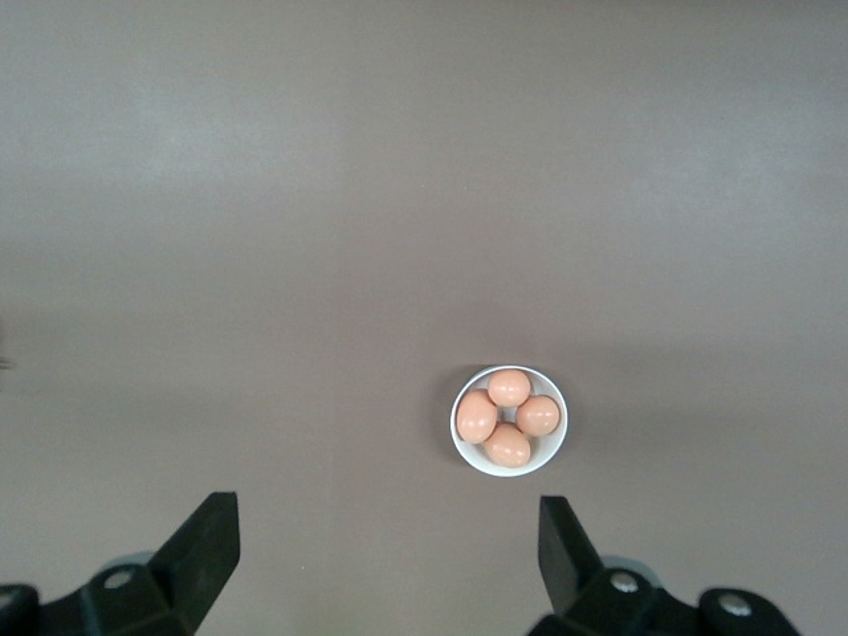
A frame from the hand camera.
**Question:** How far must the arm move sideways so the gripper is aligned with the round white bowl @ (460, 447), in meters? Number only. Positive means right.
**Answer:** 0.048

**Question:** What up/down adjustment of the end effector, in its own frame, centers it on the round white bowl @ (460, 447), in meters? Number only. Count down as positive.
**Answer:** 0.113

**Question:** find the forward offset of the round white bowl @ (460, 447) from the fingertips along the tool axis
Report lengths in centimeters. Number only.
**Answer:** 35.3

